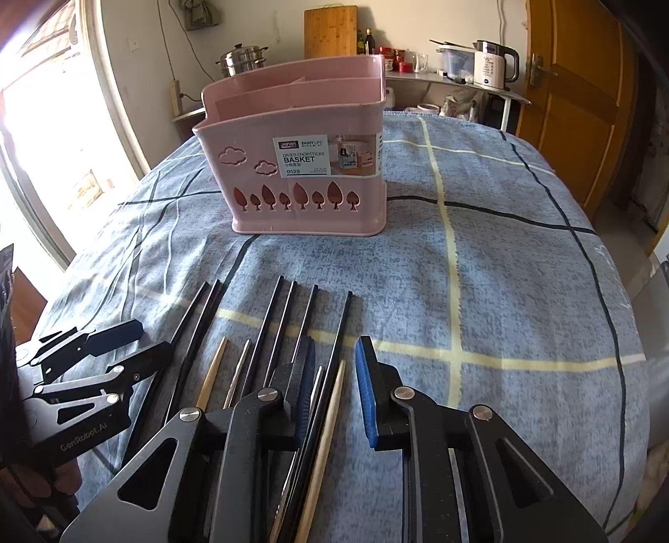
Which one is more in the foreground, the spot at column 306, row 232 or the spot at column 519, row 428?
The spot at column 519, row 428 is nearer the lens.
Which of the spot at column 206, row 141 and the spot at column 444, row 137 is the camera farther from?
The more distant is the spot at column 444, row 137.
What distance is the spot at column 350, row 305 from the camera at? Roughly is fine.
17 cm, roughly.
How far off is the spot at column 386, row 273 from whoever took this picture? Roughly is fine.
Looks like 18 cm.
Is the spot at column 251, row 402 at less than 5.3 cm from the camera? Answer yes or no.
no
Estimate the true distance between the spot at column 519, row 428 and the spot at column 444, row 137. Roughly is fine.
Looks like 40 cm.
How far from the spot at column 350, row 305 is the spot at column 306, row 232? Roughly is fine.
Estimated: 8 cm.
